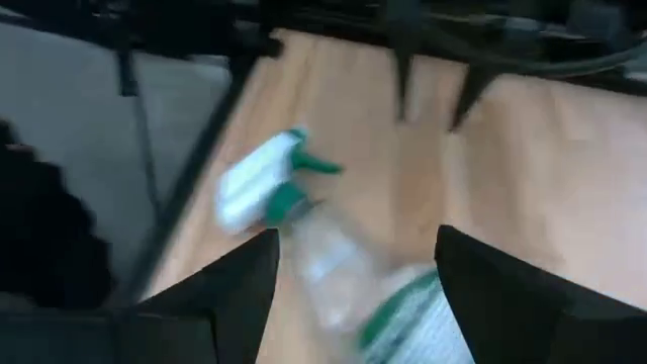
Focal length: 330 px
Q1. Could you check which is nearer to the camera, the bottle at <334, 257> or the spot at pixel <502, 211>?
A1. bottle at <334, 257>

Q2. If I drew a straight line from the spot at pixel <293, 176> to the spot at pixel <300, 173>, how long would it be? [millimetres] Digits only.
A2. 6

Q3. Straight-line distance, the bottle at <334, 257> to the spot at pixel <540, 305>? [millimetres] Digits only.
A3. 161

